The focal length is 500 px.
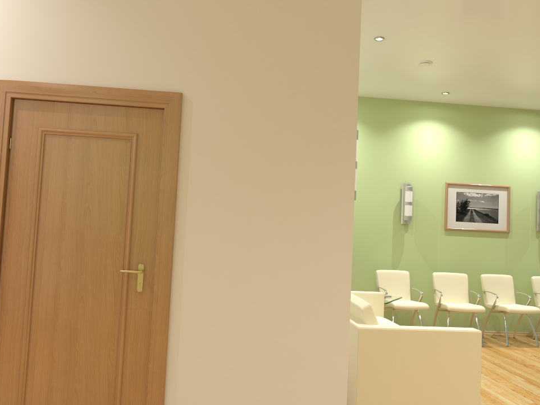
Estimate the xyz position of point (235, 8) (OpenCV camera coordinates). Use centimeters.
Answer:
(-20, -114, 293)

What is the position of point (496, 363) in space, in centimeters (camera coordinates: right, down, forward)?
(252, 179, 562)

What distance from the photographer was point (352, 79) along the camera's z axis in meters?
2.99

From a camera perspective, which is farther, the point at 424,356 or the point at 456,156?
the point at 456,156

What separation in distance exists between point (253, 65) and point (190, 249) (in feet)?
3.72

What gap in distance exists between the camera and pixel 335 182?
2.95 metres

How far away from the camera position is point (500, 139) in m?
7.47

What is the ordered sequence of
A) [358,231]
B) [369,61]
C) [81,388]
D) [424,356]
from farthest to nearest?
1. [358,231]
2. [369,61]
3. [424,356]
4. [81,388]

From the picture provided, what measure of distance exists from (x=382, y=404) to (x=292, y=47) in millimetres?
2376

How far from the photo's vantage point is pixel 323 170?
2948mm

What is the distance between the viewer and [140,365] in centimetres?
279

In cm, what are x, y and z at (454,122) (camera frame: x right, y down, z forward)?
(272, -117, 740)

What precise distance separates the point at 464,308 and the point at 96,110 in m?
5.38

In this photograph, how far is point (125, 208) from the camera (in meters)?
2.82

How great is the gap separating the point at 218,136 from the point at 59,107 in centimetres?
91

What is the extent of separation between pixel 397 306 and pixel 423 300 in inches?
40.0

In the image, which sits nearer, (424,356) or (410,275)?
(424,356)

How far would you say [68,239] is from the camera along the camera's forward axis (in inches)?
109

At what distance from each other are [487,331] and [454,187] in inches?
83.9

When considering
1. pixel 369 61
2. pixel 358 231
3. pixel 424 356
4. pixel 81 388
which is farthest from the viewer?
pixel 358 231

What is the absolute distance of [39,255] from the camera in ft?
9.03

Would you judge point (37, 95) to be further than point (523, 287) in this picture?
No

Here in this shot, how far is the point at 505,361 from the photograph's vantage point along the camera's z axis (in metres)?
5.72
